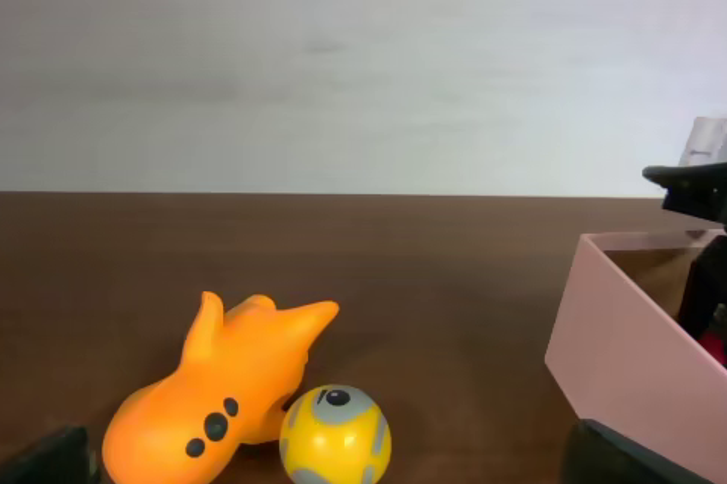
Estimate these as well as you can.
Keeping the orange toy at 208,410 visible while masking the yellow ball at 334,440, from which side of the image should a card slide in: left or right?
A. right
B. left
Answer: A
If a box is put right beside the yellow ball at 334,440 on its right-hand side in the picture, is it horizontally closer to the orange toy at 208,410 than the yellow ball at 334,440 is?
A. yes
B. no
Answer: B
